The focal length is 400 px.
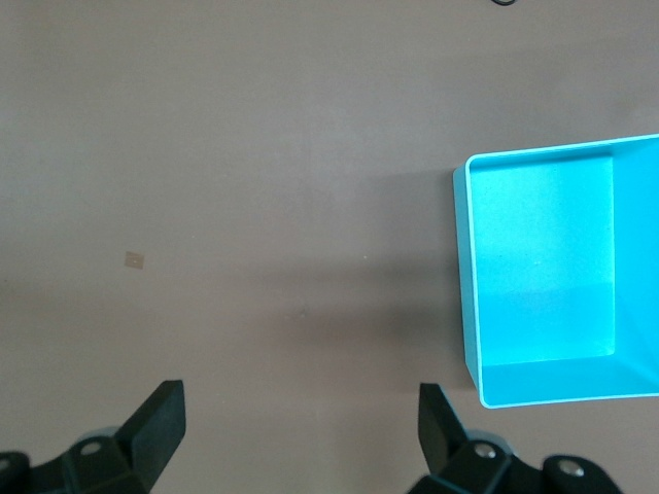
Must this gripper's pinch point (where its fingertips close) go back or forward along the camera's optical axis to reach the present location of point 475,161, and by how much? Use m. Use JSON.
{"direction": "forward", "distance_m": 0.332}

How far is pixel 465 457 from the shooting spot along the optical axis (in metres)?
0.103

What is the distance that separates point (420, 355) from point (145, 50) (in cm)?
60.0

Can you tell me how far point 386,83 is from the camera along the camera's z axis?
554 millimetres

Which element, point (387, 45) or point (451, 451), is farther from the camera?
point (387, 45)

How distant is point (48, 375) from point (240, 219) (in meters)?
0.411

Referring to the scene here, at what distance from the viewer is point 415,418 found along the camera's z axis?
619 mm

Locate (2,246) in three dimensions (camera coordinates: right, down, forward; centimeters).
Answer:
(-51.3, -0.3, 61.4)

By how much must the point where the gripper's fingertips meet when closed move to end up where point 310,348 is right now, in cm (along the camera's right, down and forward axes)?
(-2.2, 9.4, 44.8)

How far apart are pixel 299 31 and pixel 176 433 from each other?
21.62 inches

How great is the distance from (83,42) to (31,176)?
0.700ft

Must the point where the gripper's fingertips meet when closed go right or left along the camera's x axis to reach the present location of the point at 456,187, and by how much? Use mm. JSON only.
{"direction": "right", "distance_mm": 180}

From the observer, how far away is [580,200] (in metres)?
0.562

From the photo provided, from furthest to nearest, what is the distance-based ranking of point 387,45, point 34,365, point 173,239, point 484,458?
point 34,365 → point 173,239 → point 387,45 → point 484,458

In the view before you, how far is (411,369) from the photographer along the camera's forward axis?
609 millimetres

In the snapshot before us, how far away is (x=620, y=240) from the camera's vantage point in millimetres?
557

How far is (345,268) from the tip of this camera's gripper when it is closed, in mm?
431

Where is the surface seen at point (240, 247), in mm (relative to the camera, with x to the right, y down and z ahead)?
(-137, -2, 596)

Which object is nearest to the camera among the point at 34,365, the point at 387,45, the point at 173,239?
the point at 387,45

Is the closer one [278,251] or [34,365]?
[278,251]

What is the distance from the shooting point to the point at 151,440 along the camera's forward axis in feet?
0.399

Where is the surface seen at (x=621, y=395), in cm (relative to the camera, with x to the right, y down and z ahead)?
(36.0, 18.3, 49.1)

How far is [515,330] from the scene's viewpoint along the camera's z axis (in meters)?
0.592

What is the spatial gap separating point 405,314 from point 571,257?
0.835ft

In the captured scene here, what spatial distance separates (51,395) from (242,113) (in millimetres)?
550

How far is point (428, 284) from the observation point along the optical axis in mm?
590

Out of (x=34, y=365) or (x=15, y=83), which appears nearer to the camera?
(x=15, y=83)
